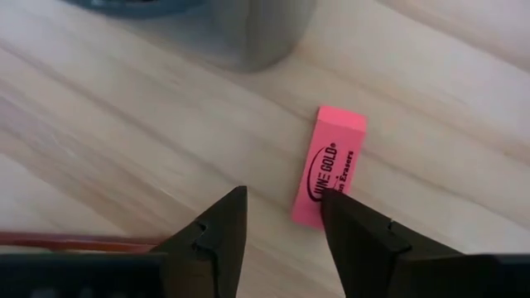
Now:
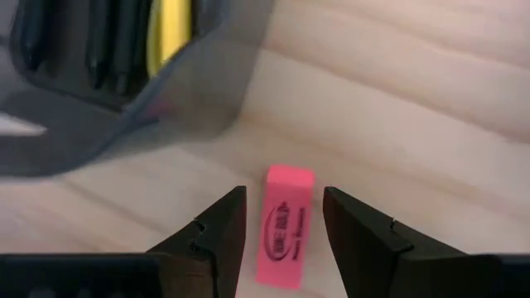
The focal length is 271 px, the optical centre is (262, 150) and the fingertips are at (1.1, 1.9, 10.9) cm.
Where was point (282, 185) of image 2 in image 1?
[333, 126]
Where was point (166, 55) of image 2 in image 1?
out of view
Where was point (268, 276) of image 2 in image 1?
[305, 218]
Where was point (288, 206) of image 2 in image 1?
[336, 149]
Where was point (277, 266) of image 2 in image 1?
[316, 208]
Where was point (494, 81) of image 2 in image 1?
out of view
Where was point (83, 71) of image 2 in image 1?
out of view
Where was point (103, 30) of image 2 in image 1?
out of view
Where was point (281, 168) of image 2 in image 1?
[333, 110]
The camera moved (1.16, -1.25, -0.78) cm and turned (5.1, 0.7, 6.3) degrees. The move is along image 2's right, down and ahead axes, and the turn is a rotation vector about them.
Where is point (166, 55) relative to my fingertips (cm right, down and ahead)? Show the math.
In image 1: out of view, so can't triangulate
Estimated depth ≈ 11.5 cm
Right of the camera = (x - centre x) × depth / focal length = (166 - 262) × 11.5 / 271 = -4.1 cm
Down from the camera = (y - centre y) × depth / focal length = (55 - 150) × 11.5 / 271 = -4.0 cm
Offset = (right, down, depth) - fingertips = (-4.1, -4.0, 11.5) - (1.1, 1.9, 10.9) = (-5.2, -5.9, 0.6) cm
Between the fingers? no
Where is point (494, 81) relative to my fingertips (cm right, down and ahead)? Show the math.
In image 1: out of view, so can't triangulate
Estimated depth ≈ 11.3 cm
Right of the camera ≈ 9.9 cm
Down from the camera ≈ -2.9 cm
Offset = (right, down, depth) - fingertips = (9.9, -2.9, 11.3) - (1.1, 1.9, 10.9) = (8.8, -4.8, 0.4) cm
Between the fingers? no
